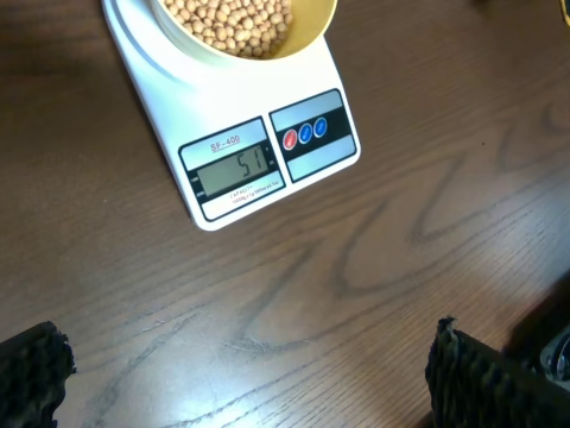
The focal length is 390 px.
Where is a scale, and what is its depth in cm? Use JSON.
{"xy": [253, 124], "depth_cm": 27.6}
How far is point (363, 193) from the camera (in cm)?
33.6
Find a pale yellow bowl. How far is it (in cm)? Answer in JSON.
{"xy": [311, 27], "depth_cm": 24.7}
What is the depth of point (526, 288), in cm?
41.1
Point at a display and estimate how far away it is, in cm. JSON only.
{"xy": [245, 164], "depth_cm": 27.5}
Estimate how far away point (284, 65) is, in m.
0.284
